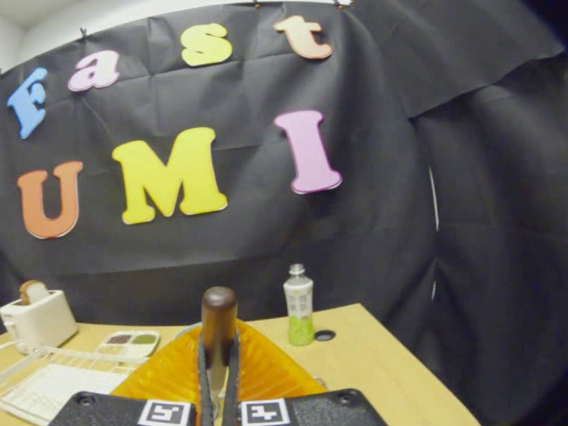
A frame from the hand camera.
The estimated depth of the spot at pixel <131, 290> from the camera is 78.2 cm.
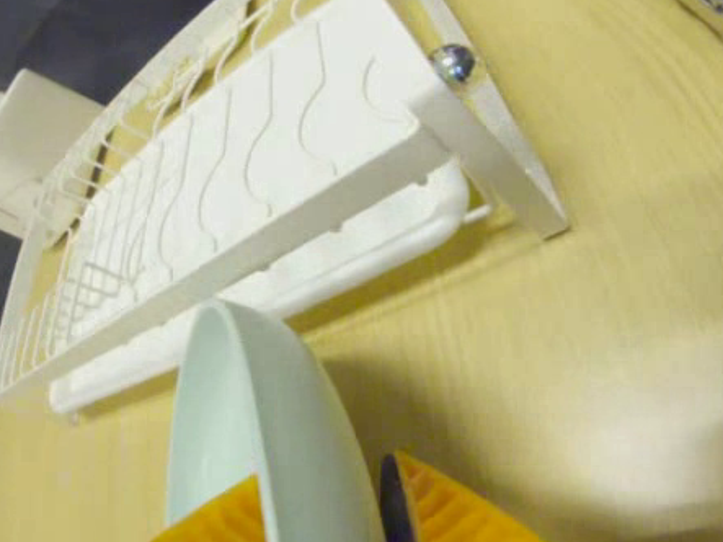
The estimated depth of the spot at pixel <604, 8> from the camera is 21.4 cm.
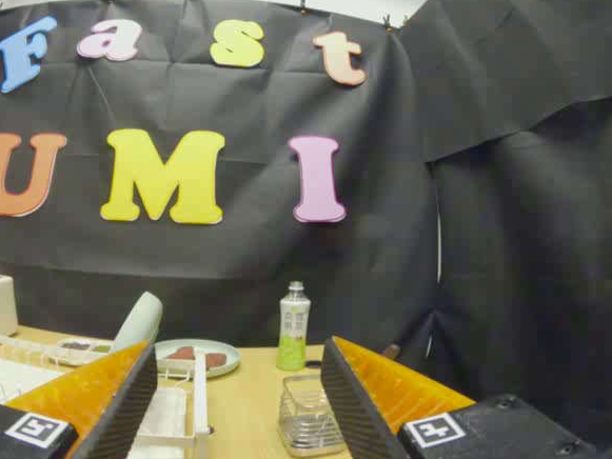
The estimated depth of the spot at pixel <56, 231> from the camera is 76.6 cm.
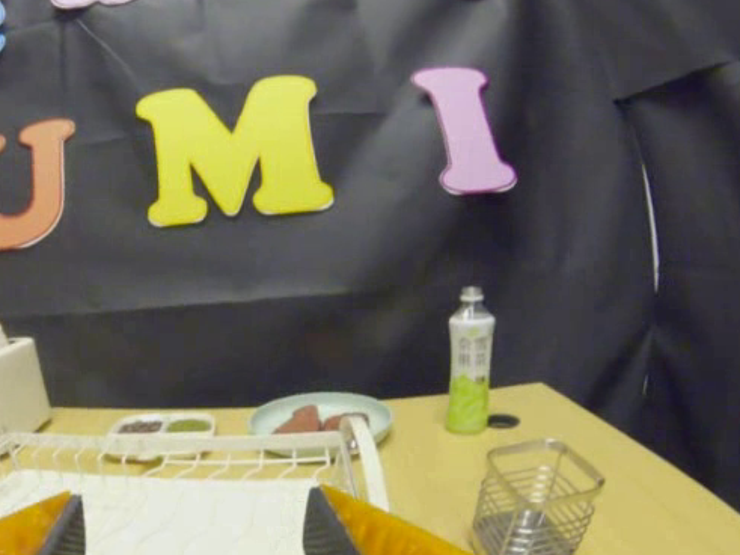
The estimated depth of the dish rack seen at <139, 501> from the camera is 40.9 cm.
